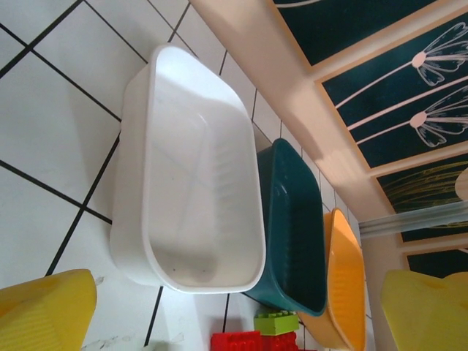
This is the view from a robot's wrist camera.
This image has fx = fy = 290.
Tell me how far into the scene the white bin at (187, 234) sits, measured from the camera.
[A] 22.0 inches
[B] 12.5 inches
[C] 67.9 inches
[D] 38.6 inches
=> [B] 12.5 inches
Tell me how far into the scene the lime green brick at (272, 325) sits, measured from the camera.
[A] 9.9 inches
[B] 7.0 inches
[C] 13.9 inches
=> [C] 13.9 inches
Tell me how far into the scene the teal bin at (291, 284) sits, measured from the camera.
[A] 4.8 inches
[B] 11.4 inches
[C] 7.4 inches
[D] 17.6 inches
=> [D] 17.6 inches
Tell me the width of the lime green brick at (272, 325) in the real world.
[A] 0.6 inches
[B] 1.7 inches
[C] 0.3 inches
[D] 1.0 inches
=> [D] 1.0 inches
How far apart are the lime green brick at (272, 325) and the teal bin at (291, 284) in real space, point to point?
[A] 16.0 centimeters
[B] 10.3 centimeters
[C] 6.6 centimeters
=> [B] 10.3 centimeters
